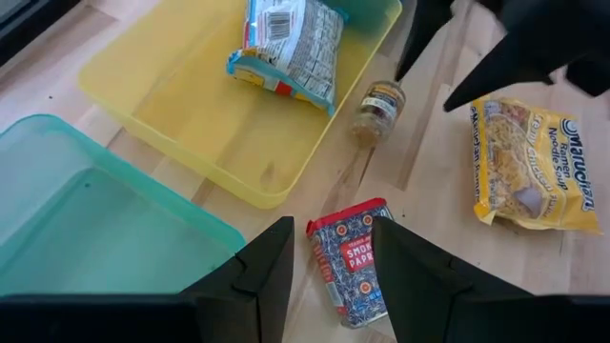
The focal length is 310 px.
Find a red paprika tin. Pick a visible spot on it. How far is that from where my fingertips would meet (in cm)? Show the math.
Where the fingertips would meet: pixel (336, 228), depth ≈ 11.0 cm
Red paprika tin: pixel (348, 272), depth ≈ 22.5 cm
Forward = object depth − fingertip depth = 22.5 − 11.0 = 11.5 cm
Right of the fingertips ≈ 2.0 cm
Down from the fingertips ≈ 5.2 cm
Distance = √(forward² + right² + down²) = √(11.5² + 2.0² + 5.2²) = 12.8 cm
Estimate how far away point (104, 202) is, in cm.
26.1
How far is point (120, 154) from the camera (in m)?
0.28
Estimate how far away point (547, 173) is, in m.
0.29
